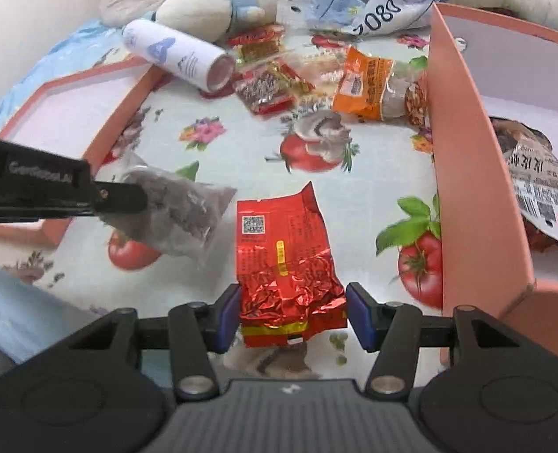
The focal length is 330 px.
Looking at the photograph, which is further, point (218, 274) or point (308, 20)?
point (308, 20)

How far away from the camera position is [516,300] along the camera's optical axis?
9.8cm

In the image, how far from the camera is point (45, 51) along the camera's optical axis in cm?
113.9

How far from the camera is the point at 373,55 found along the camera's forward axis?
1.368 feet

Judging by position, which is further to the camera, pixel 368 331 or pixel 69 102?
pixel 69 102

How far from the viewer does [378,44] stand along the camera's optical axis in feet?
1.42

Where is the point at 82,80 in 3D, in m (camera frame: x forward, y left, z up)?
(0.504, 0.384, 0.277)

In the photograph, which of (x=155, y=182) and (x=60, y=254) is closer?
(x=155, y=182)

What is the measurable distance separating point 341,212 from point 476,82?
26.9cm

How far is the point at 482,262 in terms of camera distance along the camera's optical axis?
5.48 inches

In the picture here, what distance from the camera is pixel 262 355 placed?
0.21 m

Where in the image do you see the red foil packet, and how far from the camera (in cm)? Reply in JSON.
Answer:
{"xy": [288, 262], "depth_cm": 15.3}

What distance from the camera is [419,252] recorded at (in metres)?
0.24

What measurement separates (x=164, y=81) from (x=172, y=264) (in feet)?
1.09

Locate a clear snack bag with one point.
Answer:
(182, 208)

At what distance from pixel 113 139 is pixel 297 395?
415mm

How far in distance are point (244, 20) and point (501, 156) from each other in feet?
1.58

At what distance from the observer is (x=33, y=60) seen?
109.0 centimetres

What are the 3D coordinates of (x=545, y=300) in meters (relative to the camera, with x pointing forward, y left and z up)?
(0.089, -0.099, -0.029)
